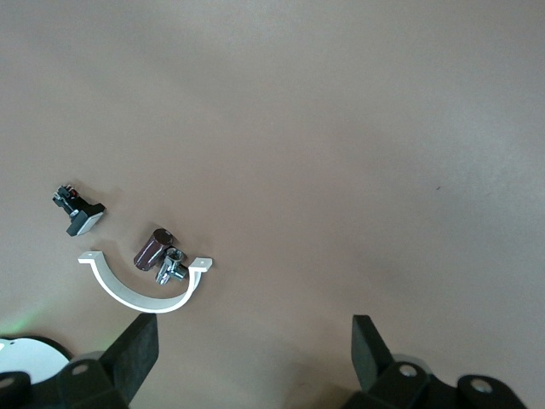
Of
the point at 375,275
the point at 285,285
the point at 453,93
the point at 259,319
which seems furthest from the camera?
the point at 259,319

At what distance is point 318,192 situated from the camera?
402 mm

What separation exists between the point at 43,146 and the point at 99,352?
37.3cm

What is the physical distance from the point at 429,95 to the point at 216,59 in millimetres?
229

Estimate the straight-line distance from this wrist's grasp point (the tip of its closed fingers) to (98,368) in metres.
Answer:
0.076

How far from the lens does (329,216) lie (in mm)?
413

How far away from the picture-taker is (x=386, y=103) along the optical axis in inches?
13.78

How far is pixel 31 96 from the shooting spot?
406 mm

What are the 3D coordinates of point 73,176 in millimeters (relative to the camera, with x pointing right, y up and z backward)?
(-274, 43, -445)

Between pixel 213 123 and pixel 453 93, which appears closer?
pixel 453 93

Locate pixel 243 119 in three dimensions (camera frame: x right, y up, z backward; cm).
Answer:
(-3.7, 10.2, -38.0)

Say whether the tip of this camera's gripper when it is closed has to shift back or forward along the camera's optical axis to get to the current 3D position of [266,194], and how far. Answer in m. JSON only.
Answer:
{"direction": "forward", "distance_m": 0.250}

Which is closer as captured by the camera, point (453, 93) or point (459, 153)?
point (453, 93)

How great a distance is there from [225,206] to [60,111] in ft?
0.775

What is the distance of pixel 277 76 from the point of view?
35.5 centimetres

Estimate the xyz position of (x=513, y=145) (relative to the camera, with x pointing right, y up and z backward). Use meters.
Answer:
(0.254, 0.067, -0.349)

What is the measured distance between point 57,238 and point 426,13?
1.824 ft

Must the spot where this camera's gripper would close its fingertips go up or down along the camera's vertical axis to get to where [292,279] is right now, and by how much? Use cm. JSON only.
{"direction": "down", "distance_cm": 3.6}

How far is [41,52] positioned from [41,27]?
26 mm

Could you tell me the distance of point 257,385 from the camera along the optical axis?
563mm

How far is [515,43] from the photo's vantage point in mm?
312

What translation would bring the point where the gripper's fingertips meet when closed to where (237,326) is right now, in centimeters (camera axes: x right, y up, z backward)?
(-4.9, -12.2, -34.9)

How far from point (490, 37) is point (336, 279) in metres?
0.319

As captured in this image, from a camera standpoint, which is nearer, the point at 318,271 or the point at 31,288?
the point at 318,271

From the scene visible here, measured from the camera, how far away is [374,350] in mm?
118

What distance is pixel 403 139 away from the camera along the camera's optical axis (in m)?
0.363

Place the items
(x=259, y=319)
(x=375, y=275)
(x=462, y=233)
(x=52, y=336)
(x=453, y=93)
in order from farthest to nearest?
(x=52, y=336) > (x=259, y=319) > (x=375, y=275) > (x=462, y=233) > (x=453, y=93)
